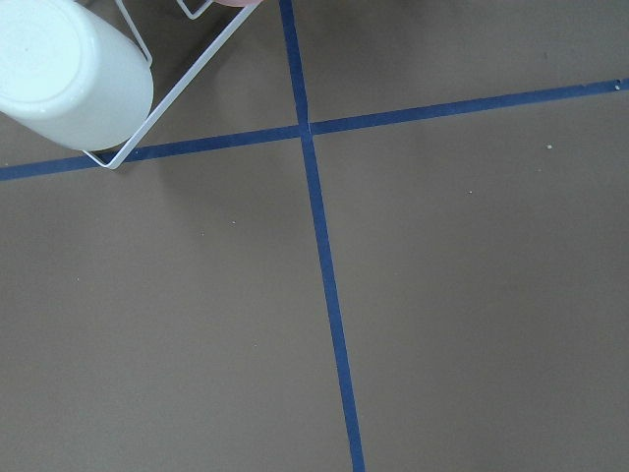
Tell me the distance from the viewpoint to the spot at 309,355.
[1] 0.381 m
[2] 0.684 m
1
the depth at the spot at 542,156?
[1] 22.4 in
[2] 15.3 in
2
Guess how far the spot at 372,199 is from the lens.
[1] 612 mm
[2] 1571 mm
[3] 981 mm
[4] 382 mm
4
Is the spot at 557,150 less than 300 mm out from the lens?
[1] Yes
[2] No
2
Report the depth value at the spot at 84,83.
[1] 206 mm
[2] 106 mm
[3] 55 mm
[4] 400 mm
1
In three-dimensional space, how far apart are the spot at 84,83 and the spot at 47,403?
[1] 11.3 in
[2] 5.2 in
1
